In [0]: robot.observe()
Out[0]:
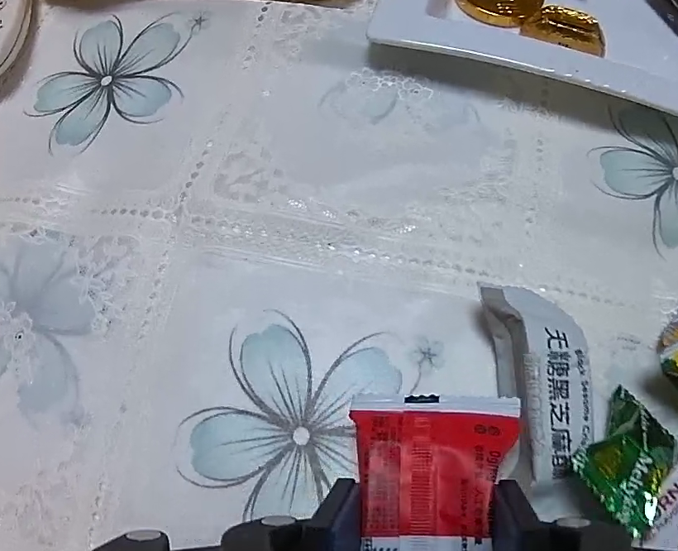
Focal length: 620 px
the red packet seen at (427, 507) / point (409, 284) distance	8.6 cm
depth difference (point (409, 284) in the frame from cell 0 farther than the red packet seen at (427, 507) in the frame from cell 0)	6.6 cm
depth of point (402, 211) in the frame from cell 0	22.3 cm
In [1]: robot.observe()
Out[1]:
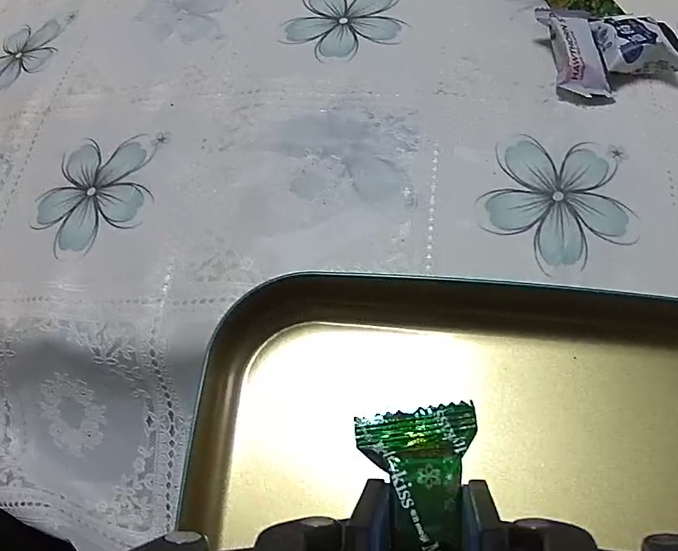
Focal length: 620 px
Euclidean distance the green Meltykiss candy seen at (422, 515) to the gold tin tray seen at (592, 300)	13.5 cm
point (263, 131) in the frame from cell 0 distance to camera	24.0 cm
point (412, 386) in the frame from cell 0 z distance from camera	19.7 cm
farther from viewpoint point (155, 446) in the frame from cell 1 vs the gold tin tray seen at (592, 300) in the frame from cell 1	Point (155, 446) in the frame from cell 1
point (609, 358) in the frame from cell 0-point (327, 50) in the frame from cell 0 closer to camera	Point (609, 358) in the frame from cell 0
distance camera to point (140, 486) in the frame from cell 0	18.8 cm
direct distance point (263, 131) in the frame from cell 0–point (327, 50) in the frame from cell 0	4.9 cm
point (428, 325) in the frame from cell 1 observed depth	26.0 cm
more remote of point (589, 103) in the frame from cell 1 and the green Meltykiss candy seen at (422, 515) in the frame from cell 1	Point (589, 103) in the frame from cell 1
